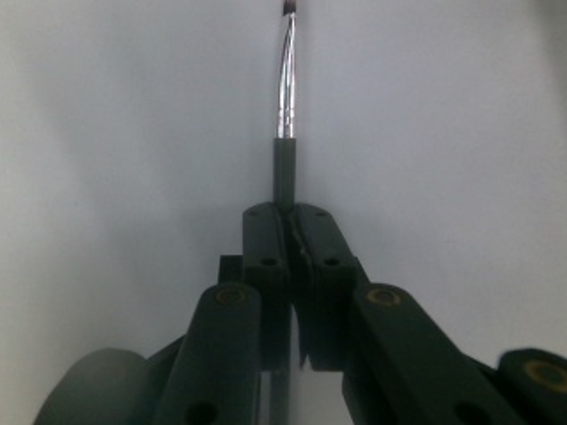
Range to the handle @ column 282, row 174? 10.1 centimetres
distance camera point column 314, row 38 9.9 centimetres
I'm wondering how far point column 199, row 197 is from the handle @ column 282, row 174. 2.4 centimetres
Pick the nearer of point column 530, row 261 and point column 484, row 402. Point column 484, row 402
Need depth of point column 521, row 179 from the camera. 10.8 centimetres
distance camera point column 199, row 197 10.6 centimetres
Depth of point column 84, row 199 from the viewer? 10.5 centimetres
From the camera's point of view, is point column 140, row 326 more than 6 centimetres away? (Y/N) Y
